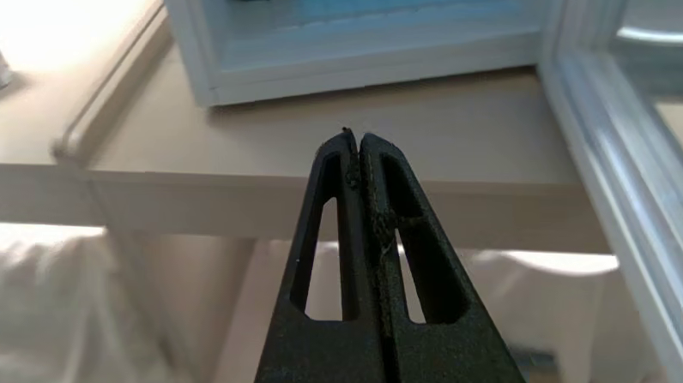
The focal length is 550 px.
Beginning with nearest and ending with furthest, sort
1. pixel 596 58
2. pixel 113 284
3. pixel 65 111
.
1. pixel 596 58
2. pixel 65 111
3. pixel 113 284

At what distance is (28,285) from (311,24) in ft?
2.199

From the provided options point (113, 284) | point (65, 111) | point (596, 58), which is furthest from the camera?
point (113, 284)

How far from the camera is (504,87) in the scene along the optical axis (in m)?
0.578

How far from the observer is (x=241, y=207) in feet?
1.816

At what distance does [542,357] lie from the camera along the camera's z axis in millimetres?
870

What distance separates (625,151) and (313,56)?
0.292 m

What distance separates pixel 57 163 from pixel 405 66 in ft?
1.179

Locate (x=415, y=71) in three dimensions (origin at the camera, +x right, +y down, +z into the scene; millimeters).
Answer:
(74, -122, 571)

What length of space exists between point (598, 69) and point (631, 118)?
6.6 cm

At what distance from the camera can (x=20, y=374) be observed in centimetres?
94.8

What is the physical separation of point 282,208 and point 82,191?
0.217 meters

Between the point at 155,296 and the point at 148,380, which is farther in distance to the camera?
the point at 148,380

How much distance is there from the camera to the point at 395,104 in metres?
0.572

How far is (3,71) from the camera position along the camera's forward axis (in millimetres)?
659

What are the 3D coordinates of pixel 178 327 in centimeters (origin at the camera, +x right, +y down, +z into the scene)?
(-23.0, 19.2, 78.3)

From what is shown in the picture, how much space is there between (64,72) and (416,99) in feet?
1.420

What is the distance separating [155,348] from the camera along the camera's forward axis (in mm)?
923

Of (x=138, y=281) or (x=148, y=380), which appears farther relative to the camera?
(x=148, y=380)

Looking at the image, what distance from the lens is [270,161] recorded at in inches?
20.76

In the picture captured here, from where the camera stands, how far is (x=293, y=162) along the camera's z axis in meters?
0.523

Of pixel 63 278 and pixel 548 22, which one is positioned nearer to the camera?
pixel 548 22

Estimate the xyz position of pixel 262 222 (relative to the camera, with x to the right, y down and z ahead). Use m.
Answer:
(-0.081, 0.031, 0.567)
